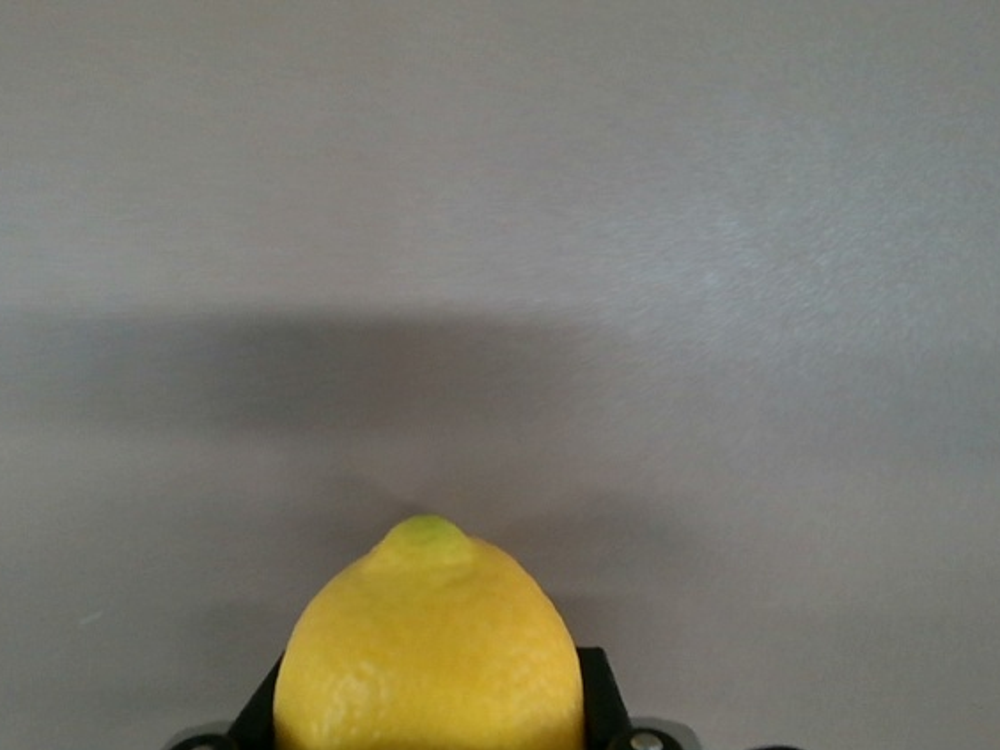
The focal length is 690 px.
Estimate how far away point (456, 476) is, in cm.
17.8
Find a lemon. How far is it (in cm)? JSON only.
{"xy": [431, 683], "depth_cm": 11.6}
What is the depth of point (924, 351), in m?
0.17
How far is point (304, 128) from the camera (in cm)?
16.8
